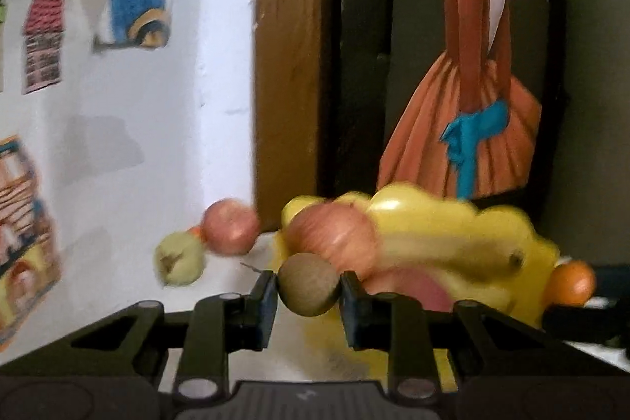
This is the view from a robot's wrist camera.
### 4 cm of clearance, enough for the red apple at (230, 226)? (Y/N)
N

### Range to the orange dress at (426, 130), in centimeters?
75 cm

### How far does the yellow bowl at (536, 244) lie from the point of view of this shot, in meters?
0.25 m

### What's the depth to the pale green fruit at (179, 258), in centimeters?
34 cm

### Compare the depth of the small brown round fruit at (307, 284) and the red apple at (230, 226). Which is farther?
the red apple

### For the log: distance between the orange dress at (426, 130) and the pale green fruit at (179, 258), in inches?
23 in

